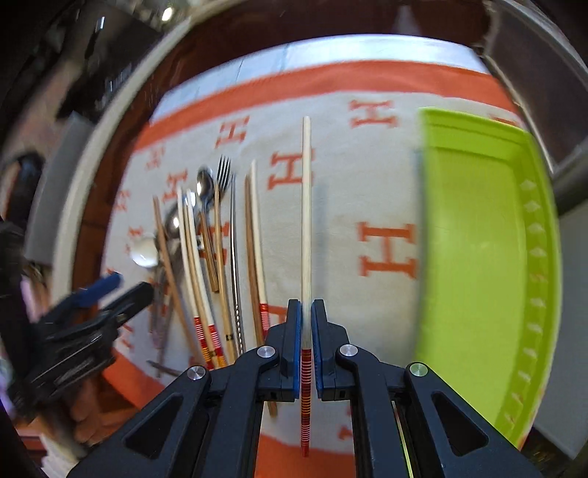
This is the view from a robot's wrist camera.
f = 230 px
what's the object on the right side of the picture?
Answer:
a lime green plastic tray
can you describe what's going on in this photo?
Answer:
a black gripper holds a chopstick over a white and orange patterned cloth, with more chopsticks and cutlery on the left and a green tray on the right.
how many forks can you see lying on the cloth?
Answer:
one
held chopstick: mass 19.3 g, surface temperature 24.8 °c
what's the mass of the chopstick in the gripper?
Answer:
19.3 g
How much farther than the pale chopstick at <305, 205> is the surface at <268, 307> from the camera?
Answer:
0.022 metres
